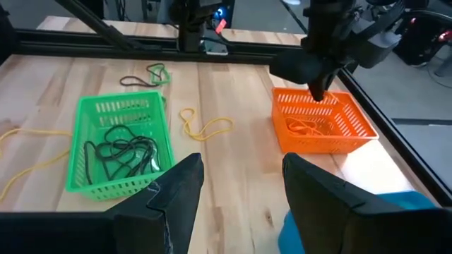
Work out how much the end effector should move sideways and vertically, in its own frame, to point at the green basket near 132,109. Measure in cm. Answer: Move 15.7 centimeters left and 4.9 centimeters down.
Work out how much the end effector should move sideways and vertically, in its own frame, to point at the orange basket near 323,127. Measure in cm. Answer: Move 17.4 centimeters right and 10.0 centimeters down.
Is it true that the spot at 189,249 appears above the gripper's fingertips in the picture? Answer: No.
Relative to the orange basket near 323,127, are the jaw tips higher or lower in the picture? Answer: The jaw tips are lower in the picture.
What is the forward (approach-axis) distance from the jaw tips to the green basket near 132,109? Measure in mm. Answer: It's 250 millimeters.
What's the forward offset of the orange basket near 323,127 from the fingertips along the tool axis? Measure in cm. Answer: Approx. 30.6 centimeters.
